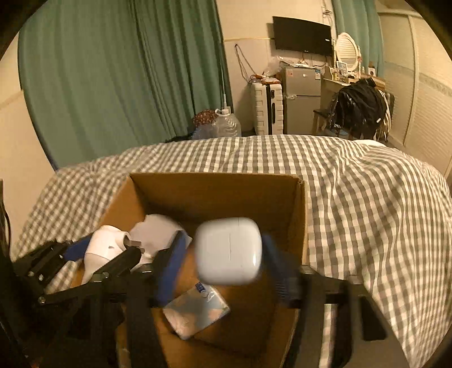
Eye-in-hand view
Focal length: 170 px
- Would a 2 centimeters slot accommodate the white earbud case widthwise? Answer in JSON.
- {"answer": false}
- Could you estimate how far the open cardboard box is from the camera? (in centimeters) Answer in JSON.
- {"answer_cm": 20.4}
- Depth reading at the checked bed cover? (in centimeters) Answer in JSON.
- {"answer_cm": 19.1}
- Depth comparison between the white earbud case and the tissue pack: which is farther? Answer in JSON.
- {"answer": "tissue pack"}
